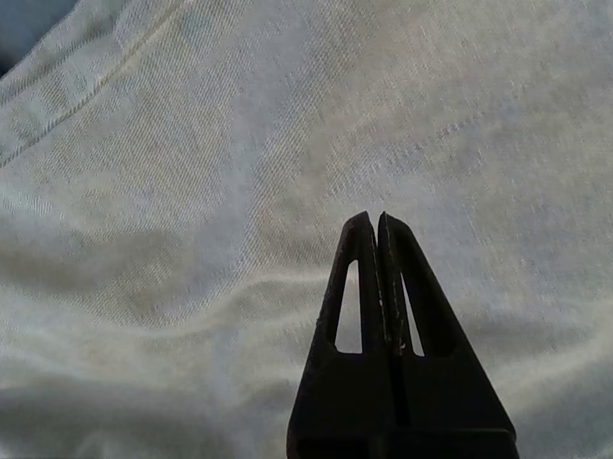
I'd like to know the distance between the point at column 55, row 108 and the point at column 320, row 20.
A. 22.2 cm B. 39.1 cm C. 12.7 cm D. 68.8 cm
C.
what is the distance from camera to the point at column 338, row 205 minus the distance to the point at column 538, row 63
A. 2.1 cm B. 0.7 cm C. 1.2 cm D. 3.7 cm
D.
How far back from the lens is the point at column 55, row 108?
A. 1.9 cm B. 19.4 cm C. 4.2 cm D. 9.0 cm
B.
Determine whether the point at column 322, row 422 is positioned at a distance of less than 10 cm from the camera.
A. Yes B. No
A.
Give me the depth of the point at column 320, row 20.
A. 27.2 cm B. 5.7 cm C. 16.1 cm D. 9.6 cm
C.
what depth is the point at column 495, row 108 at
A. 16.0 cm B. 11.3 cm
A.
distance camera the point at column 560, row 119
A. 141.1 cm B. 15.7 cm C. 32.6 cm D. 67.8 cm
B.
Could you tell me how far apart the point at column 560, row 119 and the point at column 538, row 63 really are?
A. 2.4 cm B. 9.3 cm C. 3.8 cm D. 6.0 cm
A.
